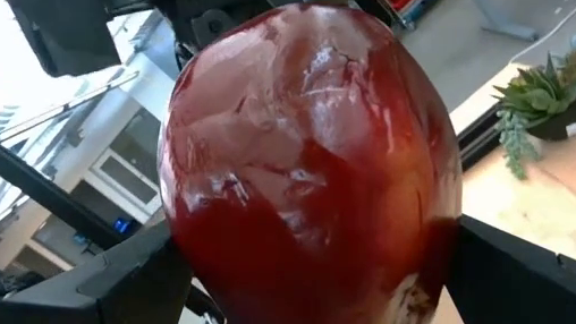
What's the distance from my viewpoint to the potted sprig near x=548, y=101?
46.3 cm
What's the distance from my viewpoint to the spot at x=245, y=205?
7.0 cm
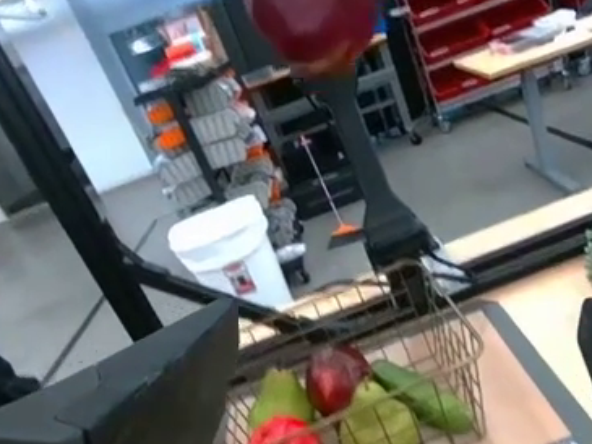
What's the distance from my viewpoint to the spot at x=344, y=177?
375.1 cm
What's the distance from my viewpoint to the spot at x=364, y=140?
70.6 cm
